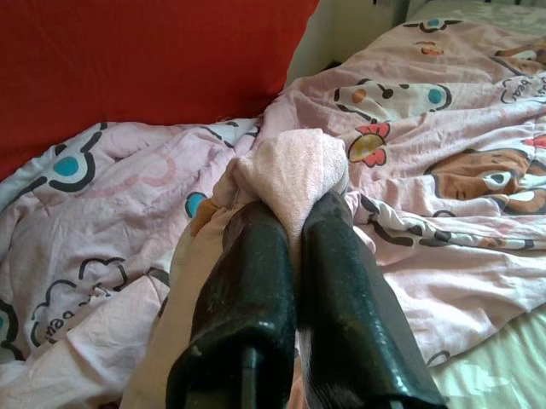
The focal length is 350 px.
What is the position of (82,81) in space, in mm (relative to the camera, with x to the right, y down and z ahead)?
(-213, -135, 384)

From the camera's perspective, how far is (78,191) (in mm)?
390

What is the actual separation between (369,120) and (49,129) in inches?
19.07

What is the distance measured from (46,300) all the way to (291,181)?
380 mm

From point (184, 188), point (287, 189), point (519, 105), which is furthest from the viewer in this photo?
point (519, 105)

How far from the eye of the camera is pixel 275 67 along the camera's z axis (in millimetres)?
654

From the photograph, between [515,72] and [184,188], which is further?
[515,72]

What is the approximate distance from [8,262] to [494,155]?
662 millimetres

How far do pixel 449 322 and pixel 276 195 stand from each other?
0.339 metres

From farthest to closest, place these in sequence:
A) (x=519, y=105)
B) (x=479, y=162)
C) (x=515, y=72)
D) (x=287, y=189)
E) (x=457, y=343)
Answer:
(x=515, y=72) → (x=519, y=105) → (x=479, y=162) → (x=457, y=343) → (x=287, y=189)

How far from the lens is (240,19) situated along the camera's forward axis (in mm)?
475

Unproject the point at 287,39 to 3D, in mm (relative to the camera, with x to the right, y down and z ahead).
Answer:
(31, -289, 606)

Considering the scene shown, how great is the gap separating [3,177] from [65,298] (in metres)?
0.157

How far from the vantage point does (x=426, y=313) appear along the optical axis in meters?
0.340

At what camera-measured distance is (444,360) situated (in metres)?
0.333

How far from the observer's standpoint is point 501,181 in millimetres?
471

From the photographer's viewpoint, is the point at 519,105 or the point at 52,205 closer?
the point at 52,205

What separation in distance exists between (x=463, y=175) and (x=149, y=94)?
466mm

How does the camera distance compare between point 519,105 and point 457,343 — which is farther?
point 519,105

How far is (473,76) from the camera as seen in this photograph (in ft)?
2.283

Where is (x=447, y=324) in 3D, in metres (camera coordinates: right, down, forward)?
(0.178, 0.124, 0.336)

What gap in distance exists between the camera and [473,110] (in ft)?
1.988

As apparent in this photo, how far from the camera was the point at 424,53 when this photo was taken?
0.801 meters
